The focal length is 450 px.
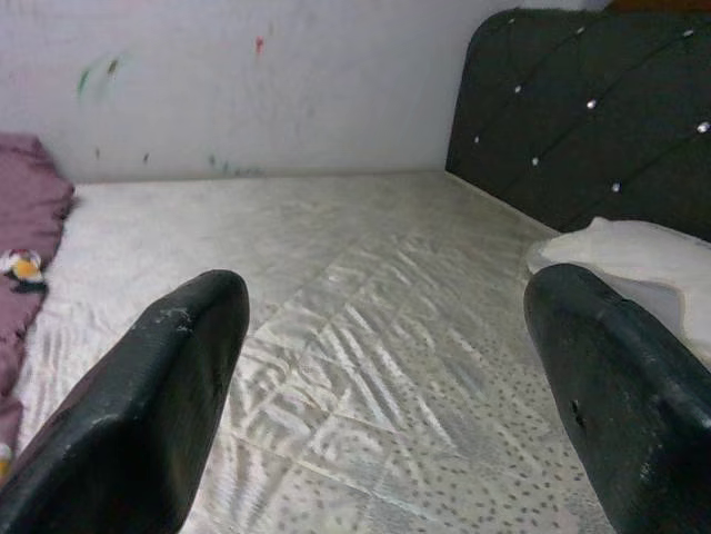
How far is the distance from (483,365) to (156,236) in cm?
74.8

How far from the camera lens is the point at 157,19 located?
1.16 metres

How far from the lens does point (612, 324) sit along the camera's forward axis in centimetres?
7.5

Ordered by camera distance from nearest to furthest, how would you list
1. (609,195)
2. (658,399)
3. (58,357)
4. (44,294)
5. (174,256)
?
(658,399)
(58,357)
(44,294)
(174,256)
(609,195)

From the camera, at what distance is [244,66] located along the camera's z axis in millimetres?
1293

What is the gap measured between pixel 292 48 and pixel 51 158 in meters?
0.72

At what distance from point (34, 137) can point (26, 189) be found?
0.21 meters

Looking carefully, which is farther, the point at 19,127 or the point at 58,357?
the point at 19,127

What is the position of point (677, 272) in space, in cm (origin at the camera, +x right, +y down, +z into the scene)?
(55.5, 1.1, 78.1)

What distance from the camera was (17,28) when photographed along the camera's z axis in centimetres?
106.6

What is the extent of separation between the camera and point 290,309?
2.681 feet

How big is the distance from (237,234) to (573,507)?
840mm

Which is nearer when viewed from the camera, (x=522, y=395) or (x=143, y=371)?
(x=143, y=371)

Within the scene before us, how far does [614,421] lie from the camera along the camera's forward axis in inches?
2.79

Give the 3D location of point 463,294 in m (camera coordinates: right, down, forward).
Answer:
(0.218, 0.059, 0.926)

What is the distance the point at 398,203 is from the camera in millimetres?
1357

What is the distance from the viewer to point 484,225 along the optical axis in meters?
1.27

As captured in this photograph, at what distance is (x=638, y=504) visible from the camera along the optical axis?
0.07 meters

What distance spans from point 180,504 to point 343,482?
19.66 inches

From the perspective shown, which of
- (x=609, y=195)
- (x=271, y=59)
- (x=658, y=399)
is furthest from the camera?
(x=271, y=59)

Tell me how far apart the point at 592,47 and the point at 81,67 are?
128.3 centimetres

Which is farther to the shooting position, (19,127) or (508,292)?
(19,127)

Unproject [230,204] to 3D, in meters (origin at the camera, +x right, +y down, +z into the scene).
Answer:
(-0.340, -0.165, 1.223)
